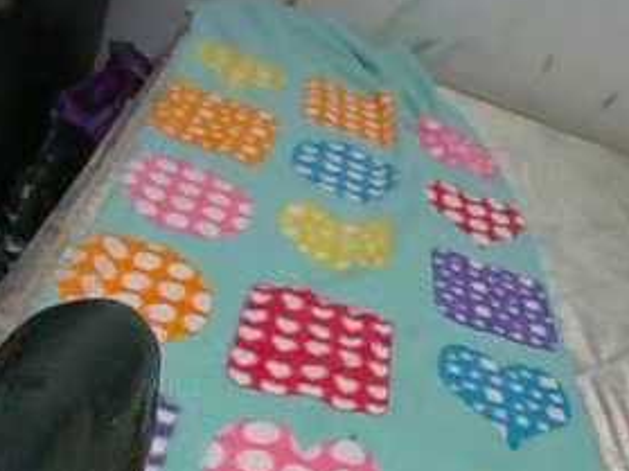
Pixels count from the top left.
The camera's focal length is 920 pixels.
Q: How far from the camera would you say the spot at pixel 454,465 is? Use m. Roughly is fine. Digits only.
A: 0.66
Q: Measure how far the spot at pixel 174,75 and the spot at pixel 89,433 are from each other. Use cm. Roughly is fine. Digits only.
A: 99
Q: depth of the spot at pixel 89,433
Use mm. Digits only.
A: 78
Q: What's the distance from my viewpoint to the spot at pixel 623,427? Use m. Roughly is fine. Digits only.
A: 0.77
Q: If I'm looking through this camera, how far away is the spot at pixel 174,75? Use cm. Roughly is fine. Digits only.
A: 104
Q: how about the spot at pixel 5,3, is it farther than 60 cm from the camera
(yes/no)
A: yes
